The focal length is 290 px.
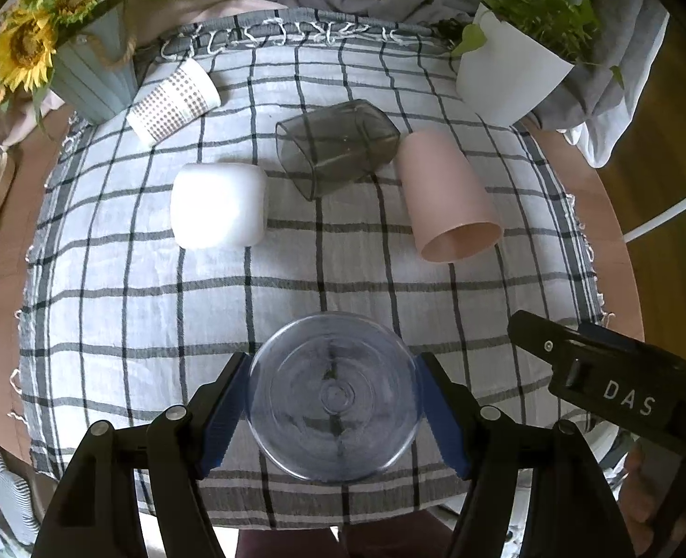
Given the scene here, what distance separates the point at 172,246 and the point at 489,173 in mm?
341

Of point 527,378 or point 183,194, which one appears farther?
point 527,378

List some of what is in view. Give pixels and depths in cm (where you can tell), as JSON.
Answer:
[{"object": "white plant pot", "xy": [504, 78], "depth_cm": 24.5}, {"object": "clear plastic cup", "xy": [334, 395]}, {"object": "sunflower vase", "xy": [94, 78]}, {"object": "pink cup", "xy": [443, 199], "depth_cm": 19.3}, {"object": "checked cloth", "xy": [150, 320], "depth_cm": 20.0}, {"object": "dotted paper cup", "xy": [173, 102], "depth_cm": 21.1}]

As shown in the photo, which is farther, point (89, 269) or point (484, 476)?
point (89, 269)

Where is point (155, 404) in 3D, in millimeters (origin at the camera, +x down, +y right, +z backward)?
(103, -153, -182)

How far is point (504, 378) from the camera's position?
0.733ft

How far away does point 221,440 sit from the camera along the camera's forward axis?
0.071 metres

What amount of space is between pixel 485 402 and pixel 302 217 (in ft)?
0.757

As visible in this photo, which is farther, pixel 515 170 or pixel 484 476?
pixel 515 170

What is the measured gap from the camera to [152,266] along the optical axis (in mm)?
212

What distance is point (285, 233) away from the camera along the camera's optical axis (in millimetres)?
236

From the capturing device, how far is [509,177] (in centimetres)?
29.2

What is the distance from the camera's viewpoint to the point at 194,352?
199 millimetres

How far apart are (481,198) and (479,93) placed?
0.227 m

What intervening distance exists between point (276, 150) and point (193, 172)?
0.364 feet

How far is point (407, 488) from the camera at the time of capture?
188 millimetres

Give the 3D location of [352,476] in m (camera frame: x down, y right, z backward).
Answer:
(0.074, 0.004, -0.089)

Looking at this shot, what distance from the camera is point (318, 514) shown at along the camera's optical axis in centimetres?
17.3
